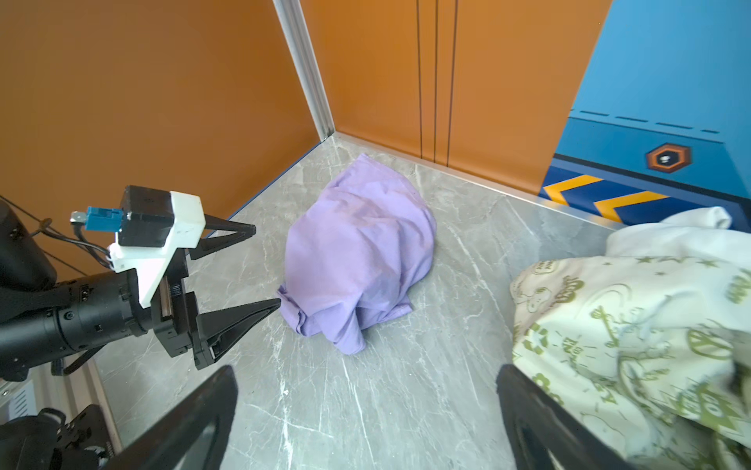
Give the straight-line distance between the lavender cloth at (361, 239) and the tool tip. 0.345 m
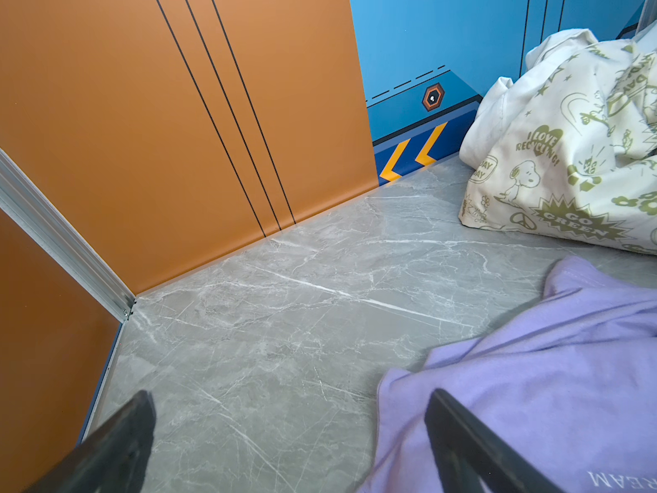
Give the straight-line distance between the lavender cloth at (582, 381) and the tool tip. 0.274 m
